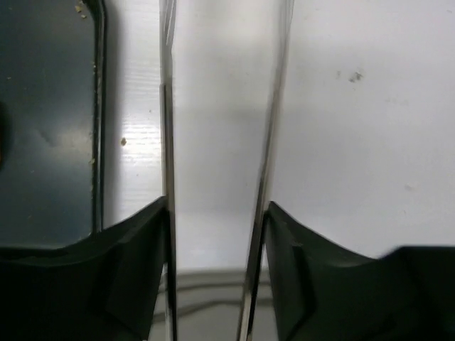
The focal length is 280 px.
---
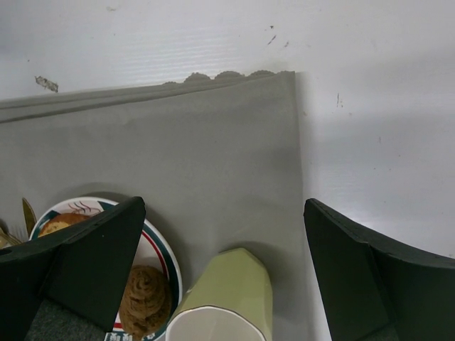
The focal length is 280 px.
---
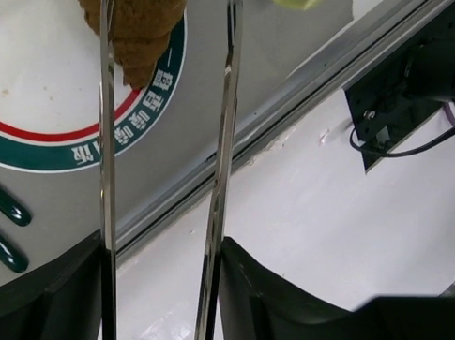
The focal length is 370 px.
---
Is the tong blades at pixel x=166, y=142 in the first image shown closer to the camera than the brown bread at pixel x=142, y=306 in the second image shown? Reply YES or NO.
YES.

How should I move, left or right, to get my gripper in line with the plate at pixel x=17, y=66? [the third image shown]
left

